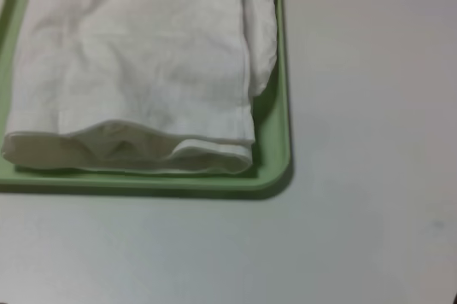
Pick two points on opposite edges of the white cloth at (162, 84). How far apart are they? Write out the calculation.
True size ≈ 15.3 cm
Opposite edges: (13, 82), (251, 86)
Apparent size = √((251 − 13)² + (86 − 82)²) = 238 px
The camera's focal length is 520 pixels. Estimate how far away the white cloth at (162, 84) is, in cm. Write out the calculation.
Depth = focal length × true size / apparent size = 520 × 15.3 / 238 = 33.4 cm
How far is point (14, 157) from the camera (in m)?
0.331
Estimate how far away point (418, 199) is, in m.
0.329
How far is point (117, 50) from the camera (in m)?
0.347
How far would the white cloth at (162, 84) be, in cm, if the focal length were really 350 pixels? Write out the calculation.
Depth = focal length × true size / apparent size = 350 × 15.3 / 238 = 22.5 cm
